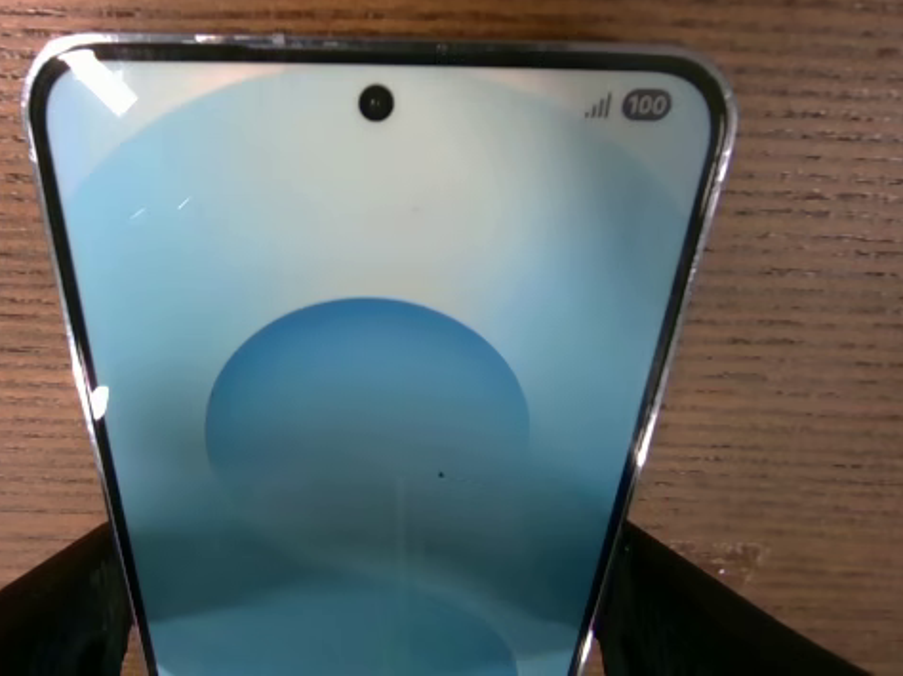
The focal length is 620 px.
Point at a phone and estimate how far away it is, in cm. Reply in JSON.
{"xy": [378, 225], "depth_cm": 6.7}
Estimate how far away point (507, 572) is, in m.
0.089
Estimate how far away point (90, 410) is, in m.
0.077
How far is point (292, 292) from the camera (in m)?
0.071
